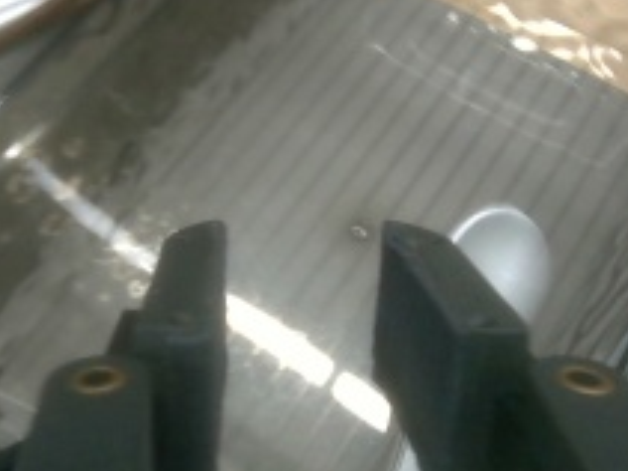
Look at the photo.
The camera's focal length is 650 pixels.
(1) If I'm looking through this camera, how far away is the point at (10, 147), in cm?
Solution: 24.7
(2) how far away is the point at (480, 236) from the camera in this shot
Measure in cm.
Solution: 22.0
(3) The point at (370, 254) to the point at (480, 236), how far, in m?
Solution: 0.039
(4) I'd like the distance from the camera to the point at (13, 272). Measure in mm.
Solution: 226
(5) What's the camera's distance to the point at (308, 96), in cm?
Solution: 26.2
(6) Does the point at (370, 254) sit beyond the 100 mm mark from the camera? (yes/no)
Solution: Yes.
